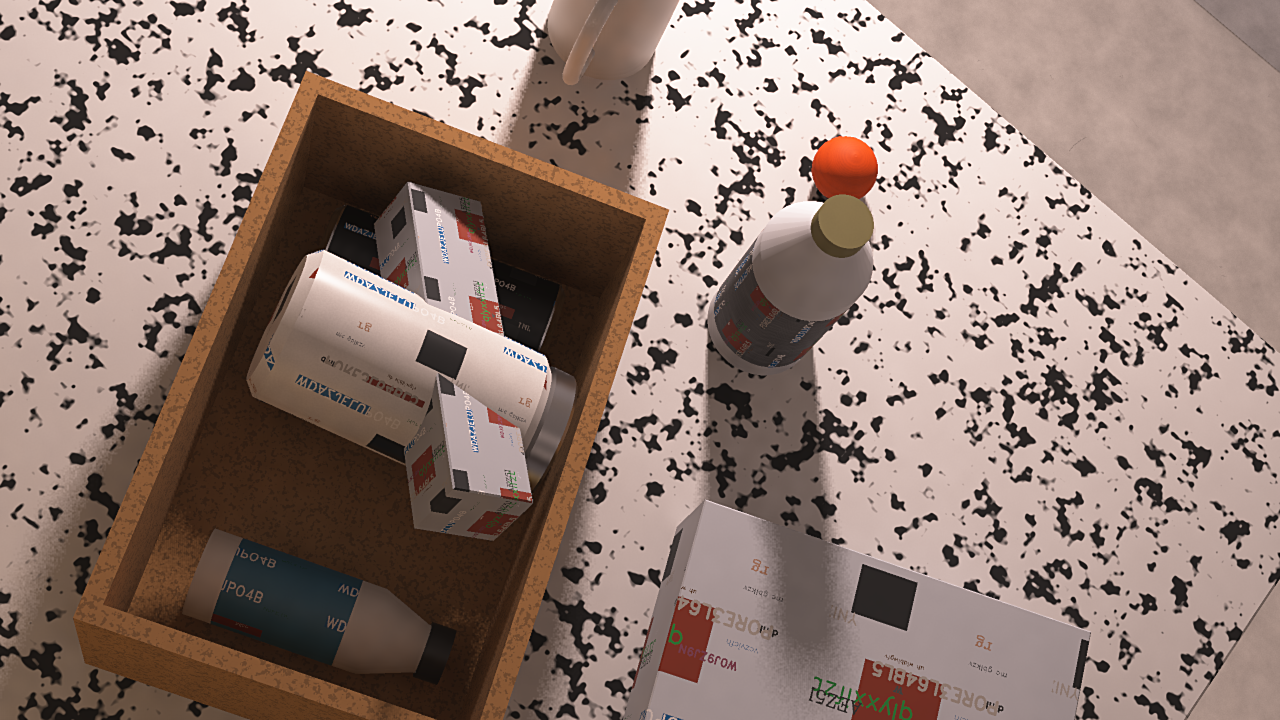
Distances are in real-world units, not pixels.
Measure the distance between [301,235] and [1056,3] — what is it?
1.417m

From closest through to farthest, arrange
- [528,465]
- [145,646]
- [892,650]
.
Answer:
[145,646], [528,465], [892,650]

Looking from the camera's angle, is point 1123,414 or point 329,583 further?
point 1123,414

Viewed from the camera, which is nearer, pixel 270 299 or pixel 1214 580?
pixel 270 299

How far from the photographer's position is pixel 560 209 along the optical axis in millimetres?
997

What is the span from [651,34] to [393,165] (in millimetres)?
184

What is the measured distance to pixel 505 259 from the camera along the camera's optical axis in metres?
1.075

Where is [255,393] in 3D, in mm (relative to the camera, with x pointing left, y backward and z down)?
(186, -907, 16)

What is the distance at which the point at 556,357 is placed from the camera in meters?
1.068

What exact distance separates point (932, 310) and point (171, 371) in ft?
1.471

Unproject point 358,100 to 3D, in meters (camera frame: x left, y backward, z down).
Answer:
(0.144, -0.962, -0.133)

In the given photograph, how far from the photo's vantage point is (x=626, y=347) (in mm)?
1083

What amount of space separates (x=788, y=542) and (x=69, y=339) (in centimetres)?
40.1

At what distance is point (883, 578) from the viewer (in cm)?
100.5

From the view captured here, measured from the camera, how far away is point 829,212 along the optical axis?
0.962 meters

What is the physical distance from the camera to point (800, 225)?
3.228ft

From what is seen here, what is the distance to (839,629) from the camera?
99.0cm
